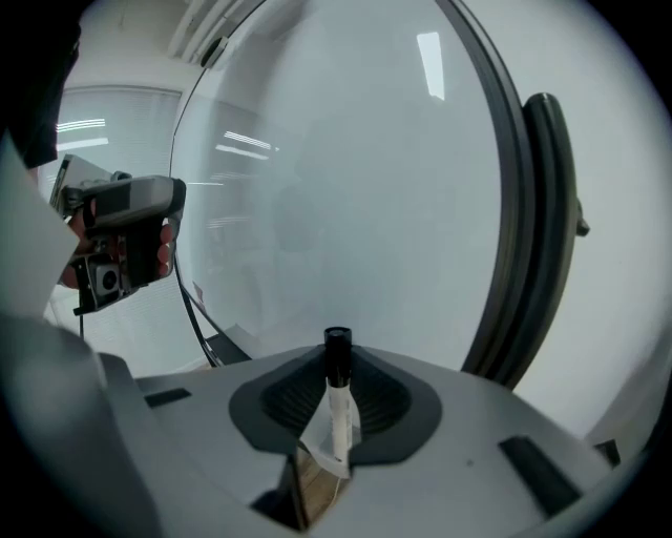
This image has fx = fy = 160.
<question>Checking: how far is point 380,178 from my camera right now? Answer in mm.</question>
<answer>87 millimeters</answer>
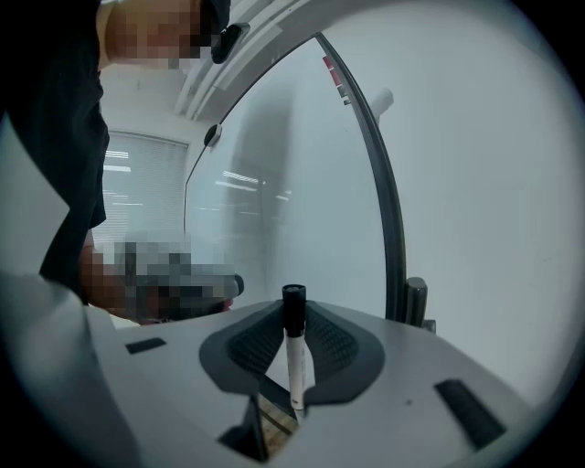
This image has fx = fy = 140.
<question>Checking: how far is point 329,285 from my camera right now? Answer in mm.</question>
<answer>175 millimeters</answer>
